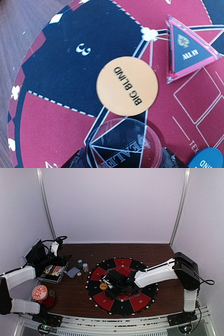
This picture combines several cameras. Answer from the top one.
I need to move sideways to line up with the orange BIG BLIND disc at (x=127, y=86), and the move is 0.1 in to the right.
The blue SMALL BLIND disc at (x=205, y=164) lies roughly 3.2 in from the fingertips.
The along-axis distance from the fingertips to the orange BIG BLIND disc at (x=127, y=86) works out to 1.2 in.
